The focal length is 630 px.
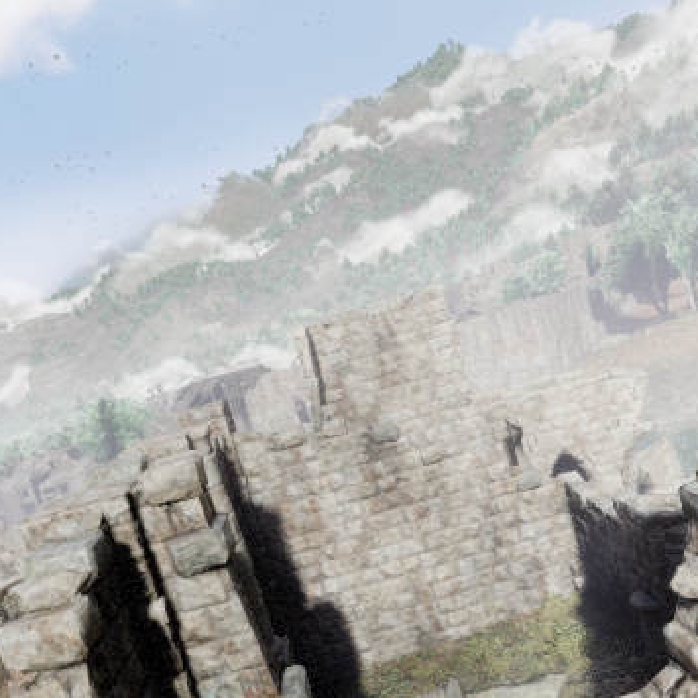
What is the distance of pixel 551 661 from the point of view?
14.5 metres

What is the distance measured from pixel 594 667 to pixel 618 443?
10.4 metres

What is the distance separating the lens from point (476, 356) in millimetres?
50502

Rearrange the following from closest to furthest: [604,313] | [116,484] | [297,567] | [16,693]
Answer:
[16,693]
[116,484]
[297,567]
[604,313]

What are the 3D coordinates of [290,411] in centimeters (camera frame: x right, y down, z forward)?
(-589, 656, 6201)

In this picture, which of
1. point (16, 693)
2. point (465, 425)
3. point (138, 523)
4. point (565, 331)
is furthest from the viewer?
point (565, 331)

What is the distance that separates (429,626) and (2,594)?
11.0m

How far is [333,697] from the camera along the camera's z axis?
15987 mm

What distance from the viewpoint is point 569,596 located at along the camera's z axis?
17369mm

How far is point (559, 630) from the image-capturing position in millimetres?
14818

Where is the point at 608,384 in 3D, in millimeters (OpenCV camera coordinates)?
(9141, 1391, 22457)

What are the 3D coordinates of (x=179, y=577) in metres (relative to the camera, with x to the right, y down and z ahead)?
(-2.12, 2.88, 7.52)

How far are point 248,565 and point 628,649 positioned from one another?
9172mm

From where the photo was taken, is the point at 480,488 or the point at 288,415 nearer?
the point at 480,488

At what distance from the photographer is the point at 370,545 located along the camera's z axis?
1688cm

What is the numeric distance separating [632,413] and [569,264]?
56.6 m

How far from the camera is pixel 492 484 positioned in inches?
677

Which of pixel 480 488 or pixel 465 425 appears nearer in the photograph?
pixel 480 488

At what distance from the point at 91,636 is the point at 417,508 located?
12.3 meters

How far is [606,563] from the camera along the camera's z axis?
15.6 m

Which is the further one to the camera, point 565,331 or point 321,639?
point 565,331

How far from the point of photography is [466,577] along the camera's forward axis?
56.0ft

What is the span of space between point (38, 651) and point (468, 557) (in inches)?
537
